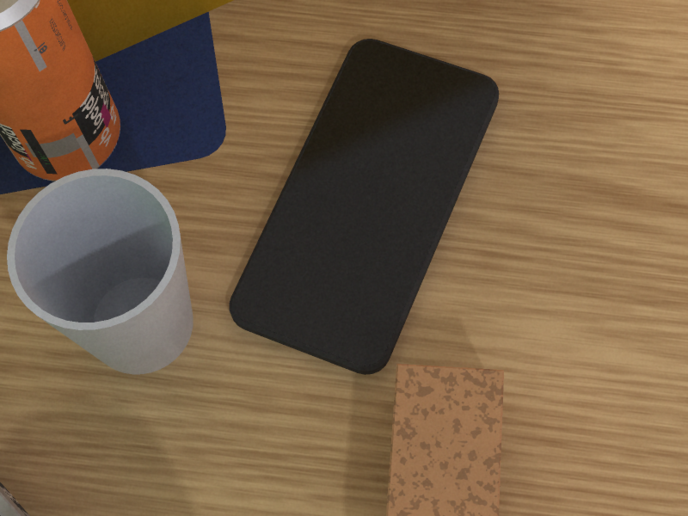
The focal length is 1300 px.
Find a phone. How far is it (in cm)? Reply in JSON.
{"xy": [365, 206], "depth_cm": 58.8}
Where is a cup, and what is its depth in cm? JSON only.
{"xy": [105, 268], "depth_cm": 57.1}
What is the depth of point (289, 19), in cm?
63.9
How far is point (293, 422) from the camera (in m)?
0.56
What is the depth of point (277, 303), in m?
0.57
